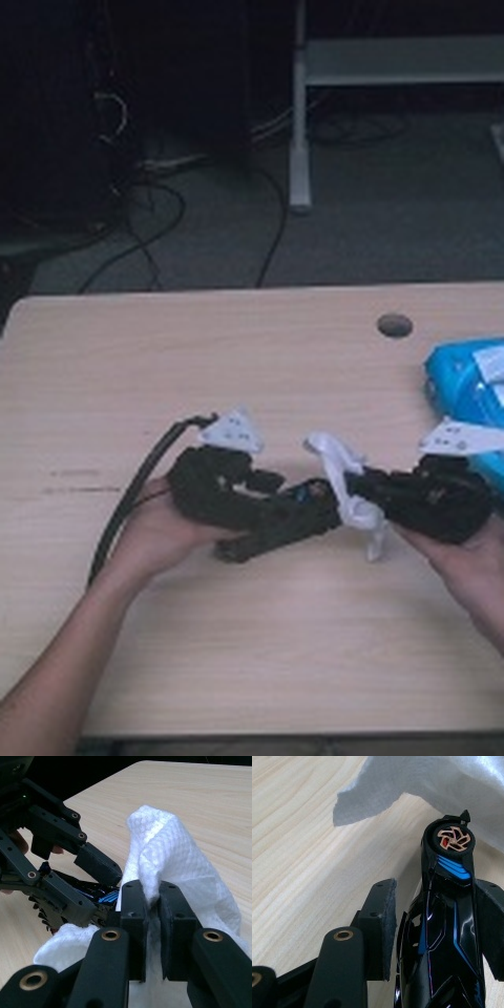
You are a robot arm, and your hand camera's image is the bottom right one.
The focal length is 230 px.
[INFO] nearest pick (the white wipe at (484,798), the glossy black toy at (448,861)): the glossy black toy
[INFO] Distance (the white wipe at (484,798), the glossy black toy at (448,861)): 6.7 centimeters
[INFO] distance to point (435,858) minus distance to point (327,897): -7.9 centimeters
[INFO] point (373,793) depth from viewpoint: 12.7 centimeters
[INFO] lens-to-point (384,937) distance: 7.5 centimeters
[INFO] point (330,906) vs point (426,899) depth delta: 8.4 centimeters
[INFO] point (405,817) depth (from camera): 20.7 centimeters
